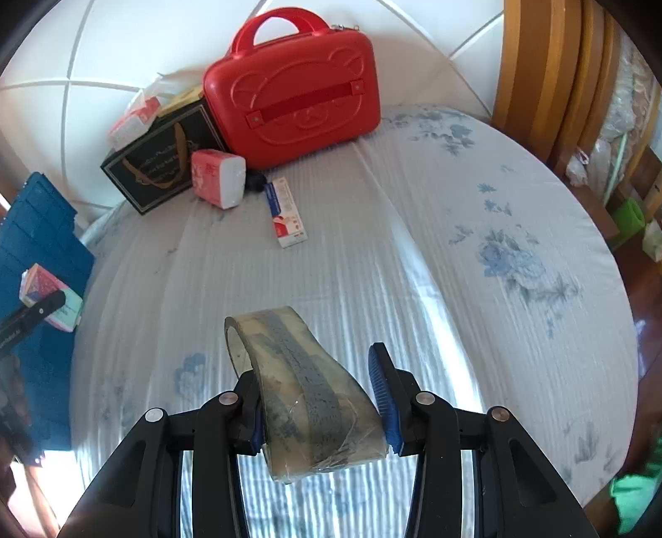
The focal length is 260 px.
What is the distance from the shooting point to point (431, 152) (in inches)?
16.97

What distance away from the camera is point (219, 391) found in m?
0.269

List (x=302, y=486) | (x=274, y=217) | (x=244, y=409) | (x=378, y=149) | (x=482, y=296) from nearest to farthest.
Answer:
(x=244, y=409), (x=302, y=486), (x=482, y=296), (x=274, y=217), (x=378, y=149)

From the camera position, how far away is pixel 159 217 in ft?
1.550

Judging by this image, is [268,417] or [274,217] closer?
[268,417]

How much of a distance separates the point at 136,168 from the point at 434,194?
1.899ft

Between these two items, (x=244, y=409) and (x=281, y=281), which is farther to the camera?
(x=281, y=281)

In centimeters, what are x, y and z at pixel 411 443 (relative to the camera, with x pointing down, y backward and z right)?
(5.1, -6.1, 2.4)

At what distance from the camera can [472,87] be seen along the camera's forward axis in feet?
1.632

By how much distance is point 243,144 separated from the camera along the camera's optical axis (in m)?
0.385

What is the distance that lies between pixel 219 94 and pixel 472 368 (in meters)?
0.502

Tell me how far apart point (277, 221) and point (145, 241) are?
1.068 ft

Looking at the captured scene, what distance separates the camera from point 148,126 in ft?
1.083

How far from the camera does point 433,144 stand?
44.5cm

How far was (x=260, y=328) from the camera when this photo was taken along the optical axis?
0.364 ft

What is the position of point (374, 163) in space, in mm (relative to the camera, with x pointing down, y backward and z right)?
(-190, -431, 78)

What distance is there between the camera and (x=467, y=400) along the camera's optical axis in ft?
0.721

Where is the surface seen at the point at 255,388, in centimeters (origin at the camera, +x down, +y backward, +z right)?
(4.4, -8.6, -2.8)

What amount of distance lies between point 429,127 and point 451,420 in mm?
584

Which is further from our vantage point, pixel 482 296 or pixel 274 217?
pixel 274 217

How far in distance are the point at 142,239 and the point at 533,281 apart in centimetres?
71.2

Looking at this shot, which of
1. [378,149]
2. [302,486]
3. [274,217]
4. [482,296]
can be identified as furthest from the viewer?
[378,149]

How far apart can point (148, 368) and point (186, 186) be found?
389 mm
